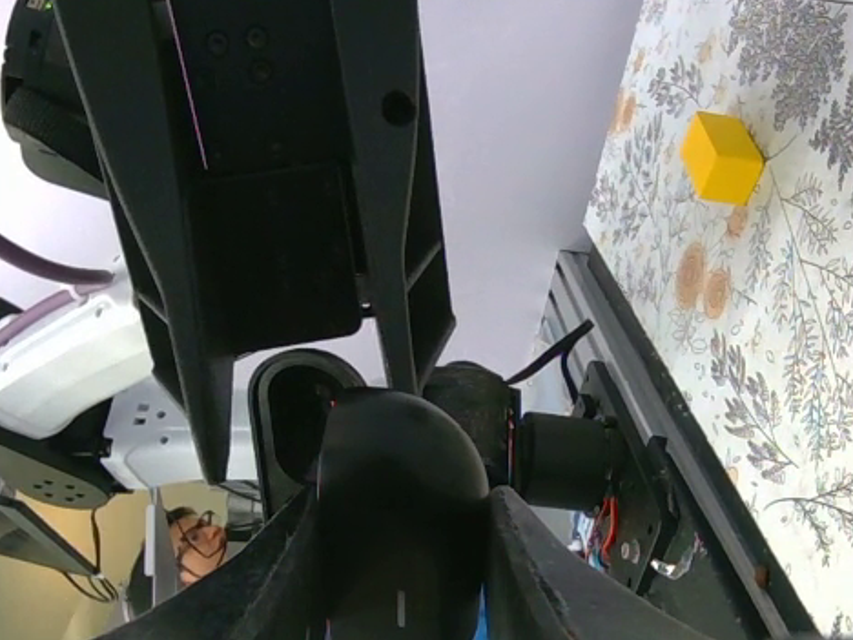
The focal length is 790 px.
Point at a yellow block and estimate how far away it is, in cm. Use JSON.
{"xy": [722, 157], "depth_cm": 38.5}
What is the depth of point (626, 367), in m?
0.542
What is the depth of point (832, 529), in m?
0.298
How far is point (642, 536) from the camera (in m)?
0.459
